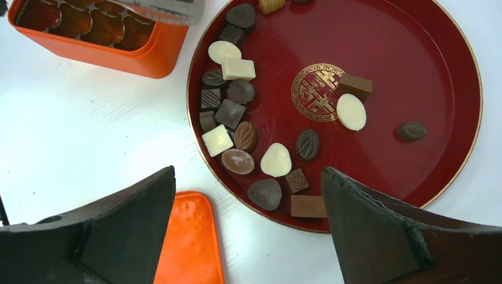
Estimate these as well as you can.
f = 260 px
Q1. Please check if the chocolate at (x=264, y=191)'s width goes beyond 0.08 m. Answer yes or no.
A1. No

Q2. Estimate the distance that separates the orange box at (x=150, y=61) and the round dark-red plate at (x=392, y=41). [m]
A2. 0.277 m

